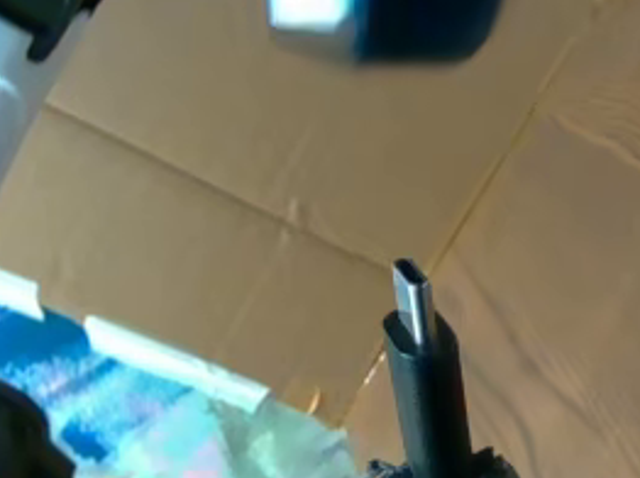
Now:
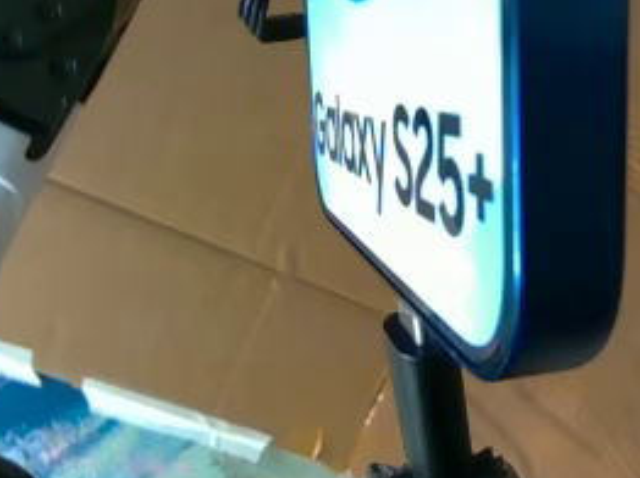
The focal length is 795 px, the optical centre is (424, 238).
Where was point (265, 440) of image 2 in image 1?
[262, 391]
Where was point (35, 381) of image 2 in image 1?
[38, 315]
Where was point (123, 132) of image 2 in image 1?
[143, 71]
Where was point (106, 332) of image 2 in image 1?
[112, 272]
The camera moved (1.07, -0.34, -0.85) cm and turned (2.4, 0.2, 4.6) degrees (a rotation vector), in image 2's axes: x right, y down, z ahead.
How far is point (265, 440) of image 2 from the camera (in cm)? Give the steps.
Match in image 1: (262, 391)
Lens distortion: small
With the camera's turn undone = (262, 391) rotated by (-2.4, -0.2, -4.6) degrees = (272, 439)
Shift in x = 272 - 265 = 7 px, too small to triangulate
Depth by eye: about 100.1 cm
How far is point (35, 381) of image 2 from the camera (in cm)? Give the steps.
Match in image 1: (38, 315)
Lens distortion: small
With the camera's turn undone = (38, 315) rotated by (-2.4, -0.2, -4.6) degrees = (41, 380)
Shift in x = 41 - 35 = 6 px, too small to triangulate
Depth by eye: about 92.9 cm
